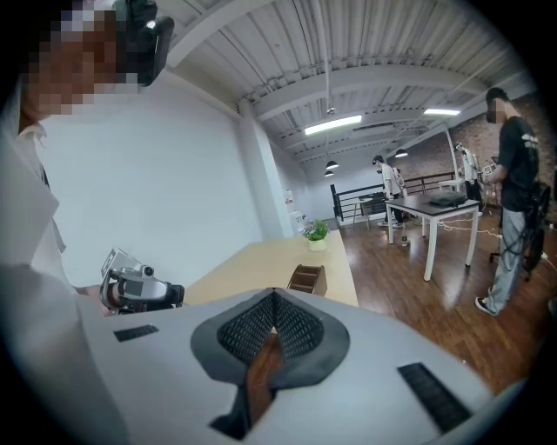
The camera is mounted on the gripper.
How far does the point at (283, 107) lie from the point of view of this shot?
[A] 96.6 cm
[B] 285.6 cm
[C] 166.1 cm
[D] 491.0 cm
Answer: C
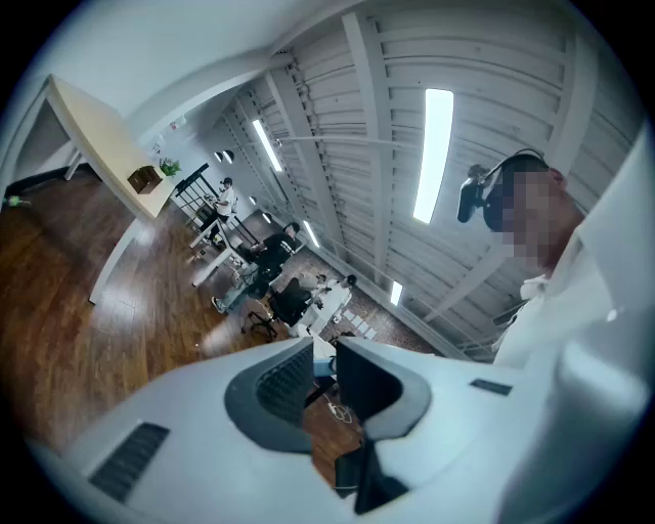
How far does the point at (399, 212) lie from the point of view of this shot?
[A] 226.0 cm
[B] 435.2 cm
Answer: A
